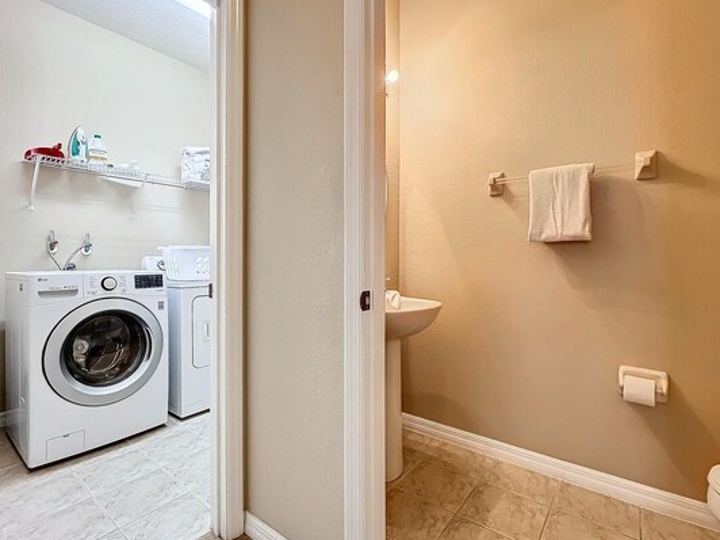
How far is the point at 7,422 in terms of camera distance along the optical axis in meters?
2.01

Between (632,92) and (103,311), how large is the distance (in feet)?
9.00

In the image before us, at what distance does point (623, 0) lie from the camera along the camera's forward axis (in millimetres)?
1548

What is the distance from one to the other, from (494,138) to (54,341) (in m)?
2.44

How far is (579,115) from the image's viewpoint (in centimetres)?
165

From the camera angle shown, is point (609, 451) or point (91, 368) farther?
point (91, 368)

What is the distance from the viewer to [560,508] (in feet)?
5.07

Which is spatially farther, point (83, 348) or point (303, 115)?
point (83, 348)

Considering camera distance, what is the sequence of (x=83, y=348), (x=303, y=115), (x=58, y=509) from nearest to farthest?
(x=303, y=115) → (x=58, y=509) → (x=83, y=348)

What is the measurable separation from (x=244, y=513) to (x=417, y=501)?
0.71 m

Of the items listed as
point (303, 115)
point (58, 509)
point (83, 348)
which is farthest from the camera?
point (83, 348)

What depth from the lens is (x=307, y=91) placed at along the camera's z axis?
1105 millimetres

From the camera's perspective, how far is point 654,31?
1.49m

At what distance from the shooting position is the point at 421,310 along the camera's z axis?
5.04ft

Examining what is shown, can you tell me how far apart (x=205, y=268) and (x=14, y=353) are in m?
1.14

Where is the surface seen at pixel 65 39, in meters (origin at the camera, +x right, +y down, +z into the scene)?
(-1.95, -1.52, 2.23)

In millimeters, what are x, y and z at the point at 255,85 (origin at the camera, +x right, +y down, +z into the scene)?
(-379, -661, 1251)

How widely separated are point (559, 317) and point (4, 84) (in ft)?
11.0

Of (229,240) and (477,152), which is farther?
(477,152)

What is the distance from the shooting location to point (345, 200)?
100 centimetres

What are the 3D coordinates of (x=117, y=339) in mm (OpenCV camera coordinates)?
(-1436, 404, 2053)

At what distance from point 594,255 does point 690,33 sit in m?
0.91

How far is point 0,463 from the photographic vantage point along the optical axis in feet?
5.65
